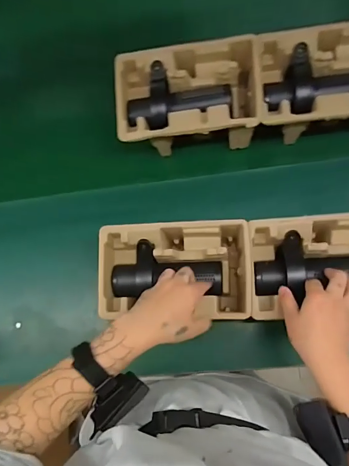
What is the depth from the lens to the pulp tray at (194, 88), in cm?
62.5
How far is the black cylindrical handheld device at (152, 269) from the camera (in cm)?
56.7
